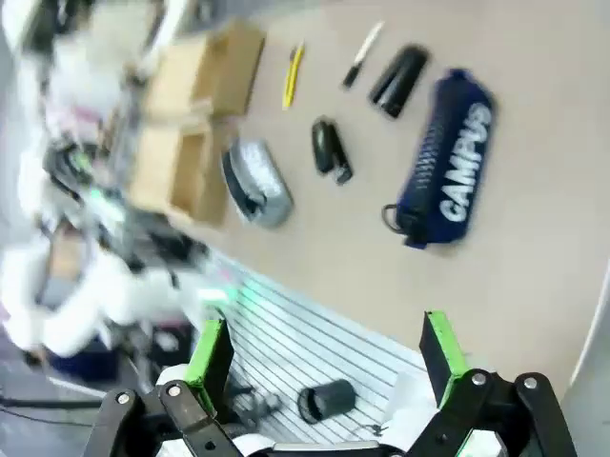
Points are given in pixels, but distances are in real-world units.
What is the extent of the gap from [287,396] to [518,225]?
27.41 inches

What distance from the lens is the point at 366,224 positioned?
0.531 m

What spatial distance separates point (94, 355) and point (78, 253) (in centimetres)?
103.6

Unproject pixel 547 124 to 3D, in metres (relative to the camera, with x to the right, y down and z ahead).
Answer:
(0.294, -0.137, 0.333)

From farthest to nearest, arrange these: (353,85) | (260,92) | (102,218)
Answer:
1. (102,218)
2. (260,92)
3. (353,85)

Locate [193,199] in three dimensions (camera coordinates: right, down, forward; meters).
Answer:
(-0.326, -0.108, 0.975)

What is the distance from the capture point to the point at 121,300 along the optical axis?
82.8cm

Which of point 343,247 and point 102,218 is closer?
point 343,247

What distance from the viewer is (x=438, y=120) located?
0.358m

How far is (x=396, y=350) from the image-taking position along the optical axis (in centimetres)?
61.0

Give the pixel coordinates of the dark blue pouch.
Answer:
(446, 171)

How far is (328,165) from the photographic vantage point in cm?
56.6

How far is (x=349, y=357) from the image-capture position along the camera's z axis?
69.5 centimetres

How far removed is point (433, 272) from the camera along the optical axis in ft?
1.439

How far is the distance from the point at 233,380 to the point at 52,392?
144.64 inches

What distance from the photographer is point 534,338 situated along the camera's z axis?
32.5cm

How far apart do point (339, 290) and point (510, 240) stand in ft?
0.925

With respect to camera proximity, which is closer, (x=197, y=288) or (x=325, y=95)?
(x=325, y=95)
